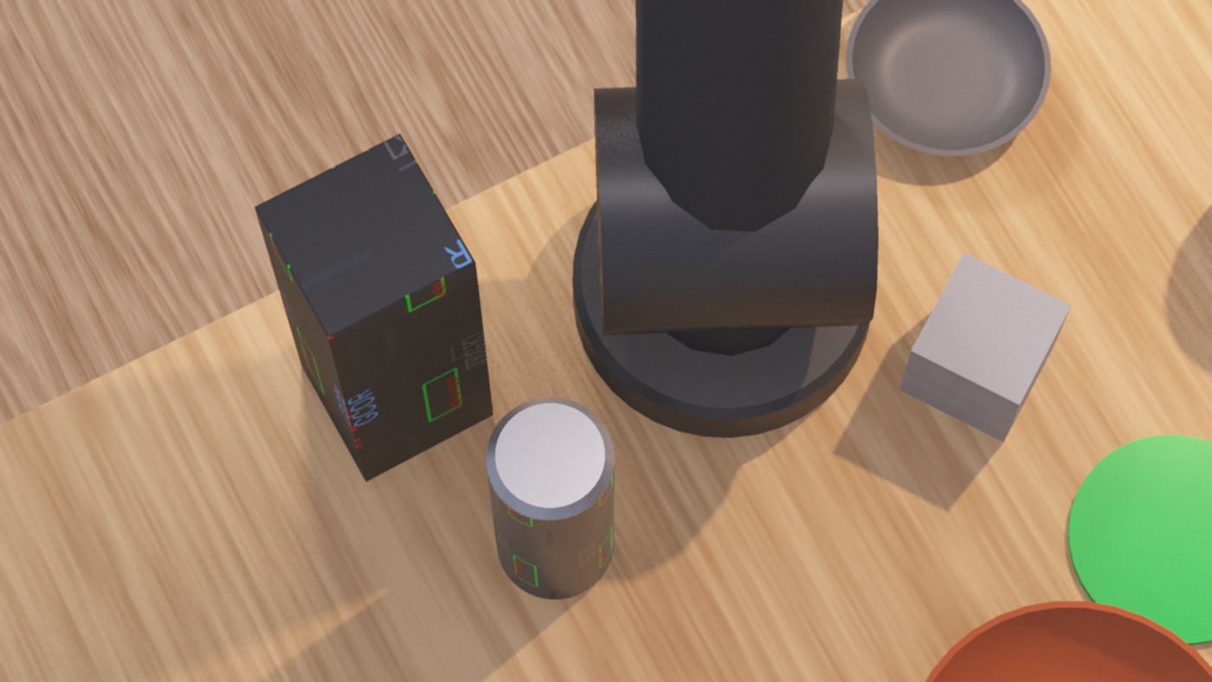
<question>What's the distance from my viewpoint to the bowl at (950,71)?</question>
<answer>4.6 feet</answer>
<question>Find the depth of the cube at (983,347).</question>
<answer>4.2 feet</answer>
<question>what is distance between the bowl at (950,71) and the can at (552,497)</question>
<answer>1.1 feet</answer>
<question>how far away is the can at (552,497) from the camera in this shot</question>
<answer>3.9 feet</answer>
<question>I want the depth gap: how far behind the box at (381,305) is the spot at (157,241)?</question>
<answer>3.1 feet</answer>
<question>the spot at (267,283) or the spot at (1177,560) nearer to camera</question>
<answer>the spot at (1177,560)</answer>
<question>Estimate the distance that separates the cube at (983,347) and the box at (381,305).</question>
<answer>1.0 feet</answer>
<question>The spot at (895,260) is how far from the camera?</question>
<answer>4.5 feet</answer>
